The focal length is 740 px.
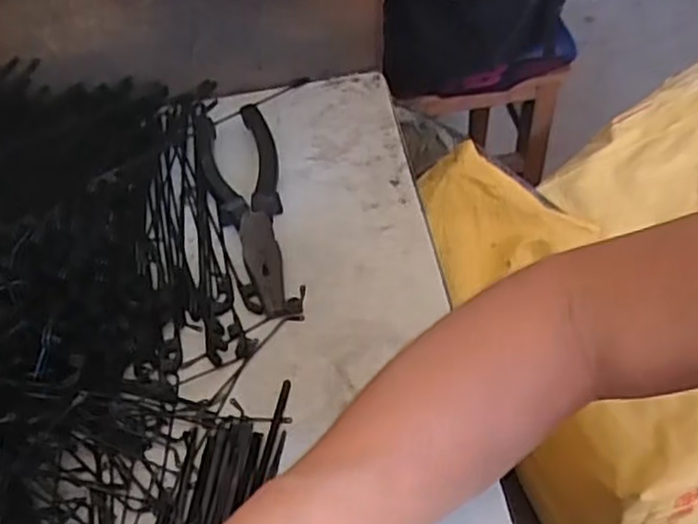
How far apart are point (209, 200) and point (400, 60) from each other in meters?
0.555

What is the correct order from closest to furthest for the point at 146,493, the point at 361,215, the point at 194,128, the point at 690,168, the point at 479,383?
1. the point at 479,383
2. the point at 146,493
3. the point at 361,215
4. the point at 194,128
5. the point at 690,168

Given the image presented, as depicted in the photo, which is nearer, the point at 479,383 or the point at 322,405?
the point at 479,383

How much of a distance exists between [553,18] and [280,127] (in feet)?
1.972

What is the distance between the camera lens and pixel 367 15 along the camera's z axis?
552mm

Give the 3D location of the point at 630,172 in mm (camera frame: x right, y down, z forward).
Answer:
(358, -114, 1007)

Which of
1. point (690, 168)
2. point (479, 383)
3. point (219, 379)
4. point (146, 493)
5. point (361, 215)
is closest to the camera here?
point (479, 383)

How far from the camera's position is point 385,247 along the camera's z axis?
1.499ft

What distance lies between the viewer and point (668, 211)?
3.289 ft

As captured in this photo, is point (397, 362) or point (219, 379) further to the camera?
point (219, 379)

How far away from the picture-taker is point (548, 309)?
31.4cm

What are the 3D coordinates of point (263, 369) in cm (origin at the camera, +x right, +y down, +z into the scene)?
(-4.7, 5.9, 40.2)

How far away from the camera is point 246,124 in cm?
52.6

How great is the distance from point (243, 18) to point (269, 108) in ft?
0.218

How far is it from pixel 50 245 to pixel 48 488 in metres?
0.131

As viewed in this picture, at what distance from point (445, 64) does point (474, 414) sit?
29.79 inches

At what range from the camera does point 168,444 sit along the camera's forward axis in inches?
14.64

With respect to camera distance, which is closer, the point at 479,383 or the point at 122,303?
the point at 479,383

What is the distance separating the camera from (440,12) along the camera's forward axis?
3.105 feet

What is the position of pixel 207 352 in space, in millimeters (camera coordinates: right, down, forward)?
(-80, 51, 409)

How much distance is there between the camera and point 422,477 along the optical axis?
11.24 inches

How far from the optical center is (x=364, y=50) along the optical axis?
1.875 ft

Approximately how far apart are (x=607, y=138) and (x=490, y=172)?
34.7 centimetres
